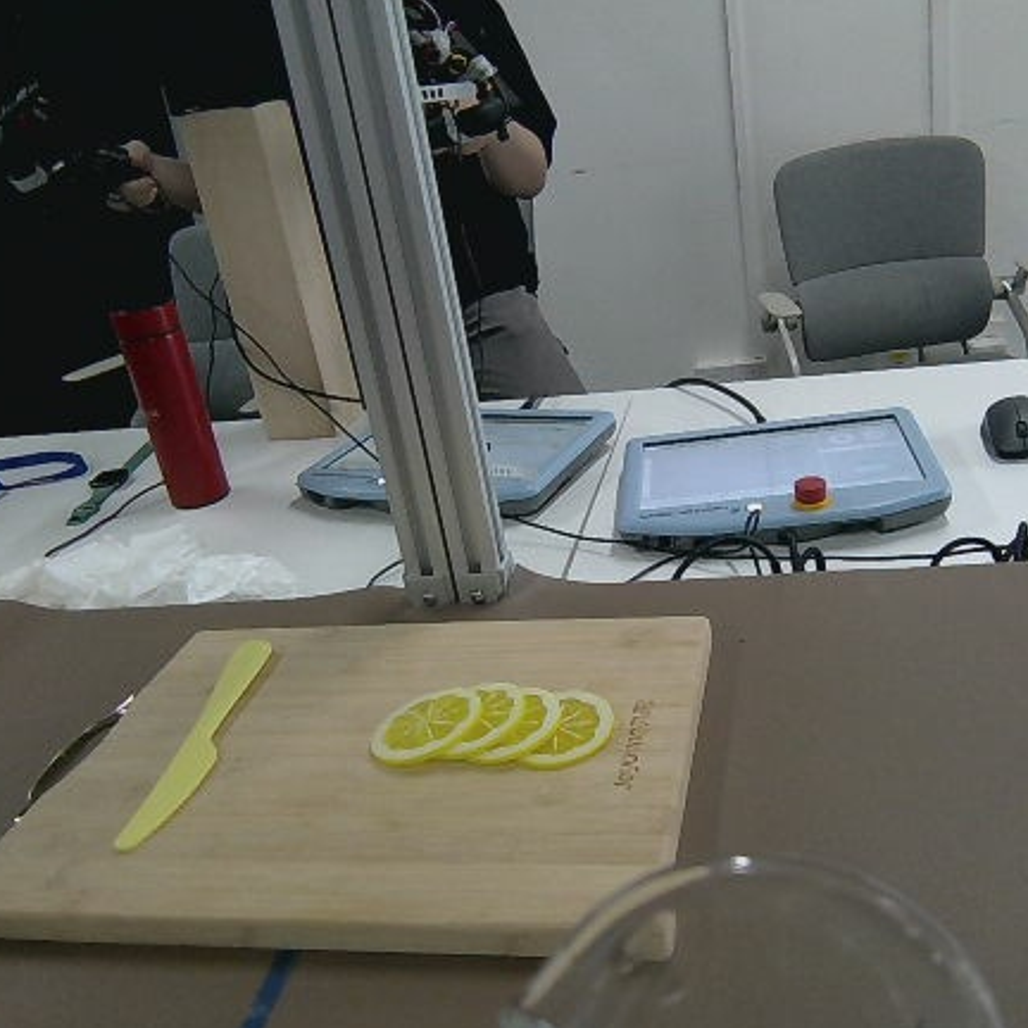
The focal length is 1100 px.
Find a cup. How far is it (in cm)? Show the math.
Location: (734, 967)
Edge pixels: (541, 968), (974, 968)
Apparent span = 974 - 541 = 433 px
True span ≈ 16.5 cm
Depth = focal length × true span / apparent span = 1100 × 16.5 / 433 = 41.9 cm
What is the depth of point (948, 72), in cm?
233.5
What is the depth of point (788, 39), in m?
2.329
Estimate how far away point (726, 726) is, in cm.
57.3
